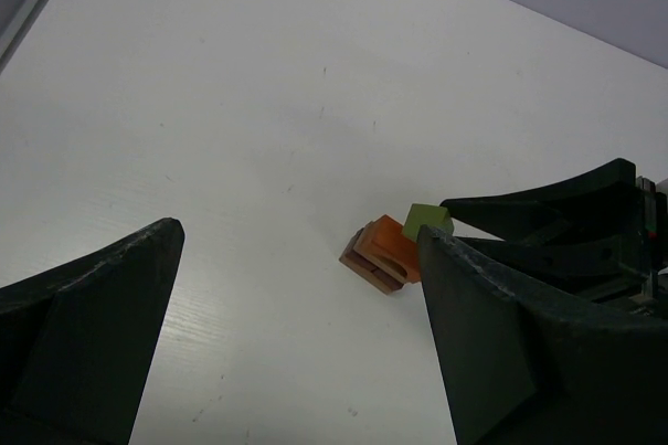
How far from the tips of my gripper is the small olive-green wedge-shaped wood block? No need to be exact. about 20cm
